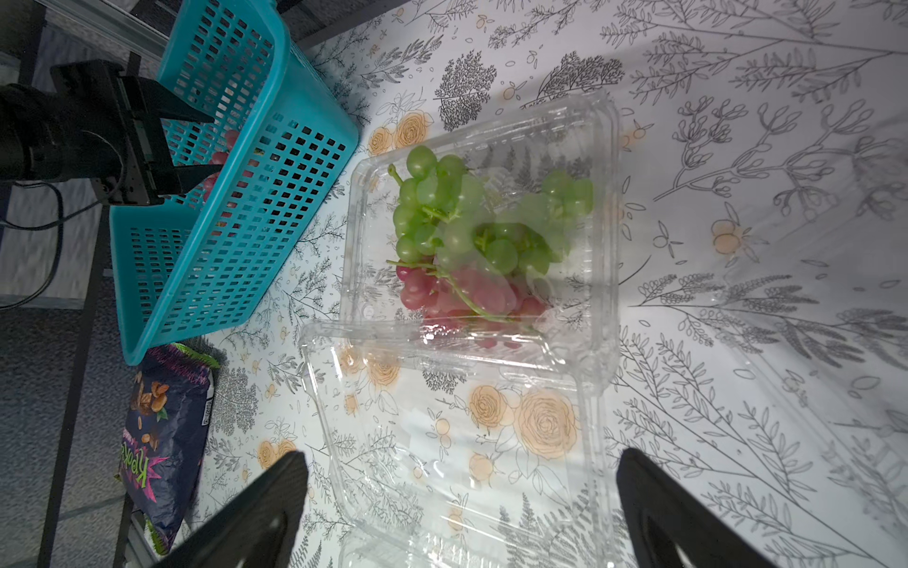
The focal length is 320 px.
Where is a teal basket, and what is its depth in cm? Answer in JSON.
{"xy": [200, 257], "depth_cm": 28.9}
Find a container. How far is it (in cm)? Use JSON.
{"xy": [468, 474], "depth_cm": 22.9}
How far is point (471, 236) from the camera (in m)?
0.18
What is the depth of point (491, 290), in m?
0.18
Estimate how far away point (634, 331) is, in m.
0.18
